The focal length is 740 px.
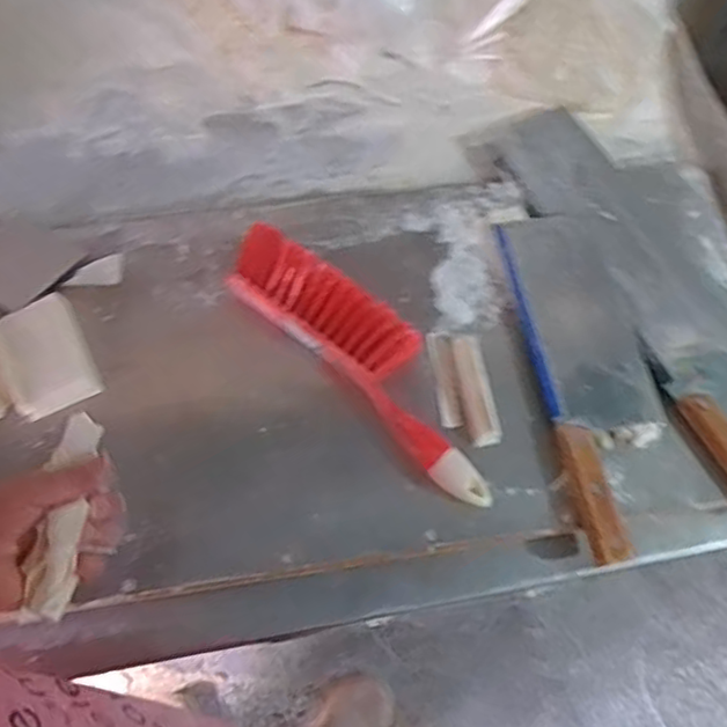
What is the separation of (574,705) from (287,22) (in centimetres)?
121.7

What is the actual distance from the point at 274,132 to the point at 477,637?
3.280 feet

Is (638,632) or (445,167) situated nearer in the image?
(445,167)

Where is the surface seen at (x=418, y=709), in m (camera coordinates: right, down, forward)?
(0.099, 0.622, 1.327)

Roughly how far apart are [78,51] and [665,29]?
644mm

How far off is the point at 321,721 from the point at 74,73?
109.3 centimetres

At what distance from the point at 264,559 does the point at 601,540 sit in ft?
0.89

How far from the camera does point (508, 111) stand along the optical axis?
79.2 cm

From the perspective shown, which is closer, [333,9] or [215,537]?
[215,537]

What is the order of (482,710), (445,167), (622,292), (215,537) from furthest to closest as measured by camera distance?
(482,710), (445,167), (622,292), (215,537)

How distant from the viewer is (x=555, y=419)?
0.64 m

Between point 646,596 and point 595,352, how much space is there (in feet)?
3.04

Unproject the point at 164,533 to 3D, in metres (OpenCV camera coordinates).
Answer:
(-0.159, 0.136, 0.591)

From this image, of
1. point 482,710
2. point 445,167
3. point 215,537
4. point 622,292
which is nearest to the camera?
point 215,537

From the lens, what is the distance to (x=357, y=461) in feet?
2.02

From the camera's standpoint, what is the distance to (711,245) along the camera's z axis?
2.393 feet

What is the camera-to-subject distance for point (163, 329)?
2.154 feet

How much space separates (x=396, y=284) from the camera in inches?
27.35

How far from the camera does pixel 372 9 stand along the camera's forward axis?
2.592 ft

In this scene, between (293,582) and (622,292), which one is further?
(622,292)

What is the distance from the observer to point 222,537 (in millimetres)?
593

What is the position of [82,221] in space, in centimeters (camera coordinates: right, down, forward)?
(-26.8, -13.5, 70.2)

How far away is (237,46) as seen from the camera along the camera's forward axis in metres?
0.80
